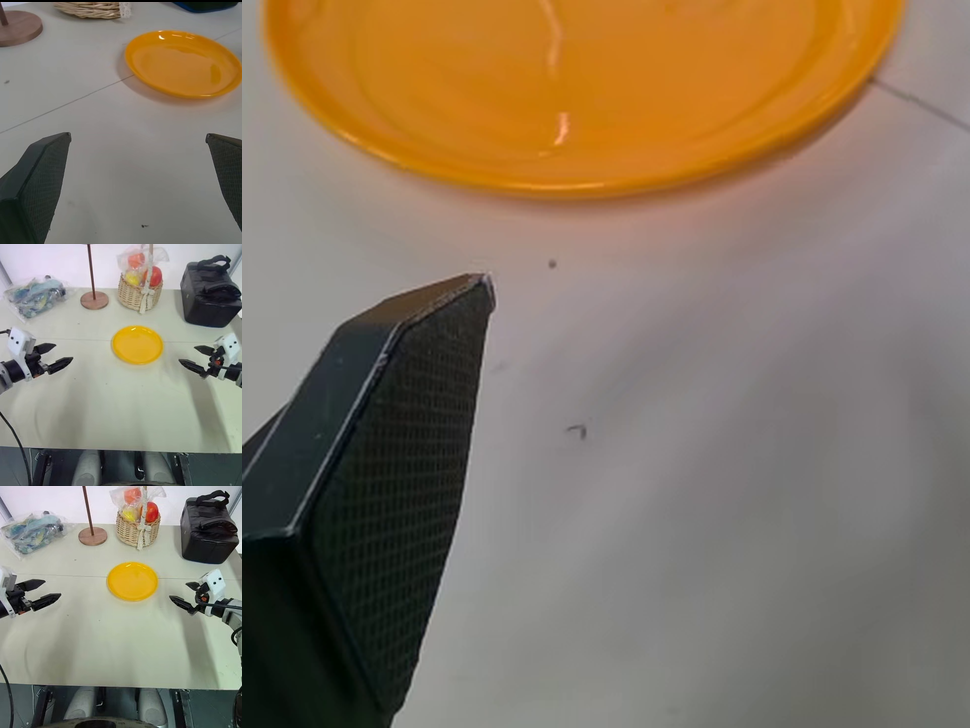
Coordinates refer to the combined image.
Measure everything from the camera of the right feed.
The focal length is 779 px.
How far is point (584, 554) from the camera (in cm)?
15.3
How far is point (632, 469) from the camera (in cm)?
16.7
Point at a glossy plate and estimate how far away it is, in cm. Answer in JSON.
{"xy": [591, 3], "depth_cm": 27.5}
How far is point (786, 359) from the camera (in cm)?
18.4
